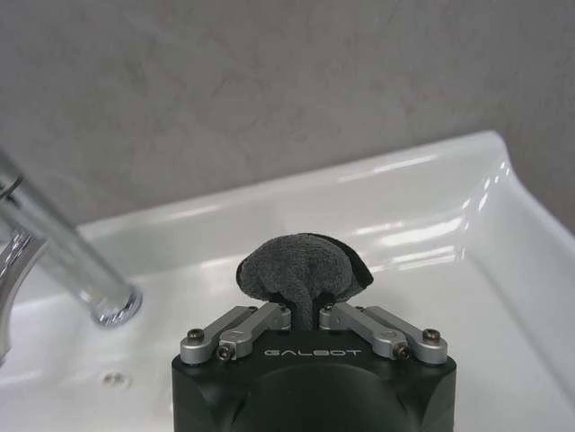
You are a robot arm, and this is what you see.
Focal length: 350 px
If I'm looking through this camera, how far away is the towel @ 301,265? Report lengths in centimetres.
The towel @ 301,265 sits about 17.9 centimetres away.
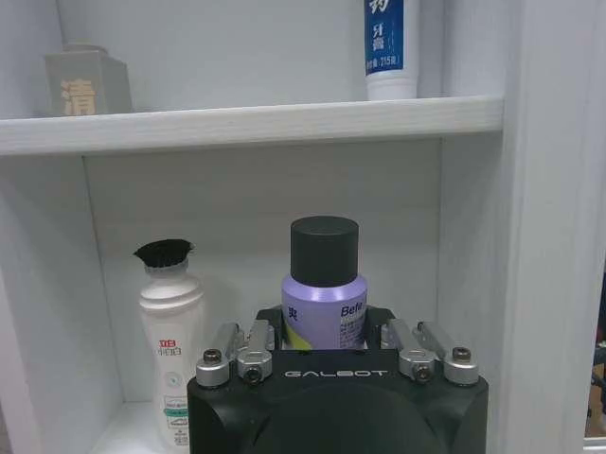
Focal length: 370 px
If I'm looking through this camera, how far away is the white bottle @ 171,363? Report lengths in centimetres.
The white bottle @ 171,363 sits about 22.4 centimetres away.
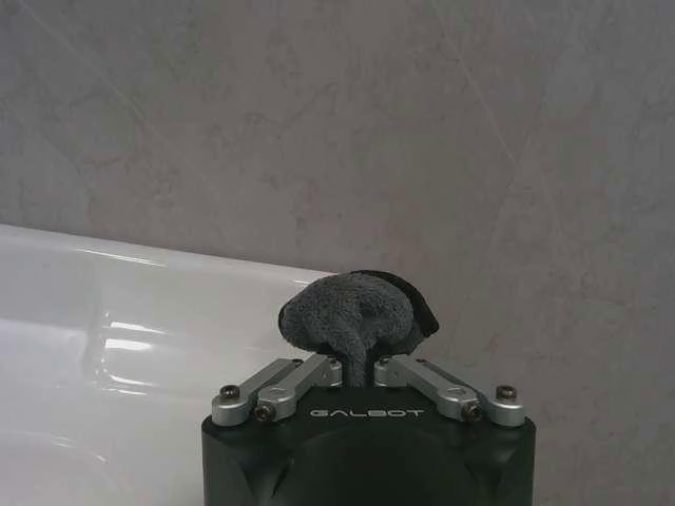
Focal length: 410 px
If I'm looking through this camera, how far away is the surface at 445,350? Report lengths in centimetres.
The surface at 445,350 sits about 39.1 centimetres away.
